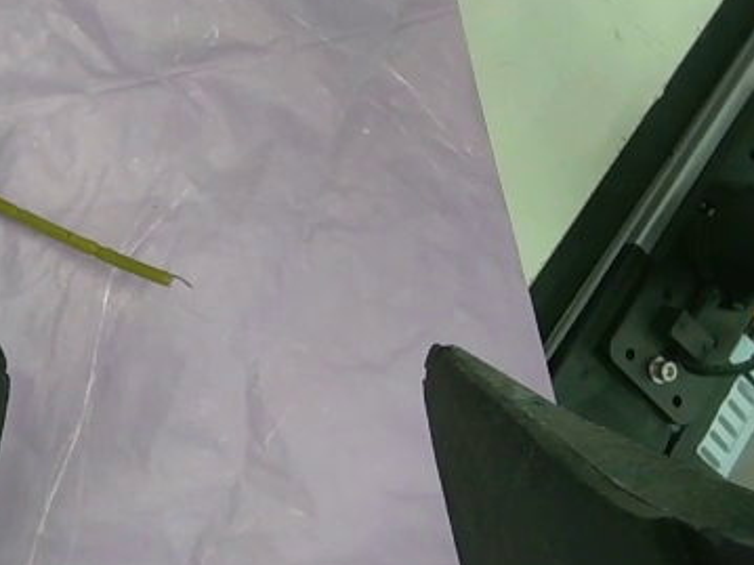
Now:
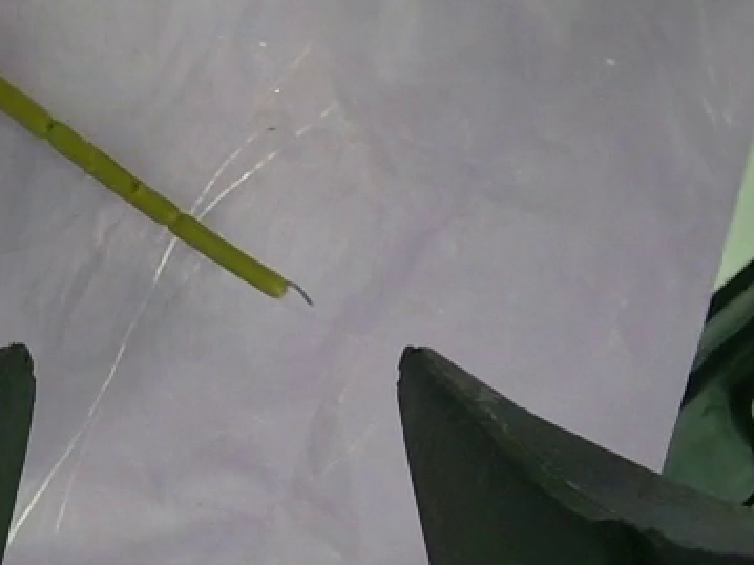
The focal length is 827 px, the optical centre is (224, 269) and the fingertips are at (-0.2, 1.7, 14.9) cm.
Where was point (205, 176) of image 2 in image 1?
[120, 239]
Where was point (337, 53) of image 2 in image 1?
[183, 158]
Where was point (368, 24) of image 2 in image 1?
[196, 138]
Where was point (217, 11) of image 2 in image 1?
[104, 148]
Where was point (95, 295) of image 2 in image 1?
[69, 320]
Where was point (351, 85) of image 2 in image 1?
[198, 173]
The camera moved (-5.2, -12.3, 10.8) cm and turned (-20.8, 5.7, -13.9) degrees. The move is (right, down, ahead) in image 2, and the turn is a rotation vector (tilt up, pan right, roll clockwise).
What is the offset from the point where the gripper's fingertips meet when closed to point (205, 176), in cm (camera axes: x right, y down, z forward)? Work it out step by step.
In image 1: (120, 239)
Lens distortion: small
Without the rotation = (120, 239) rotated by (20.8, -5.7, 13.9) degrees = (72, -120)
Shift in y = -120 - 176 = -296 px
Pixels from centre = -120 - 269 = -389 px
Depth = (focal length × move down - pixels from centre × move ahead) / shift = (827 × (-12.3) - (-389) × 10.8) / (-296) = (-10172.1 - (-4201.2)) / (-296) = -5970.9 / (-296) = 20.2 cm
Right of the camera = (x - centre x) × depth / focal length = (205 - 224) × 20.2 / 827 = -0.5 cm
Down from the camera = (y - centre y) × depth / focal length = (176 - 269) × 20.2 / 827 = -2.3 cm
From the fingertips = (right, down, depth) - fingertips = (-0.5, -2.3, 20.2) - (-0.2, 1.7, 14.9) = (-0.3, -4.0, 5.3) cm
Between the fingers? no
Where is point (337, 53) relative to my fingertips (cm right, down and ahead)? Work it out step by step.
In image 1: (183, 158)
Lens distortion: small
Without the rotation = (183, 158) rotated by (20.8, -5.7, 13.9) degrees = (161, -198)
Shift in y = -198 - 53 = -251 px
Pixels from centre = -198 - 269 = -467 px
Depth = (focal length × move down - pixels from centre × move ahead) / shift = (827 × (-12.3) - (-467) × 10.8) / (-251) = (-10172.1 - (-5043.6)) / (-251) = -5128.5 / (-251) = 20.4 cm
Right of the camera = (x - centre x) × depth / focal length = (337 - 224) × 20.4 / 827 = 2.8 cm
Down from the camera = (y - centre y) × depth / focal length = (53 - 269) × 20.4 / 827 = -5.3 cm
From the fingertips = (right, down, depth) - fingertips = (2.8, -5.3, 20.4) - (-0.2, 1.7, 14.9) = (3.0, -7.0, 5.5) cm
Between the fingers? no
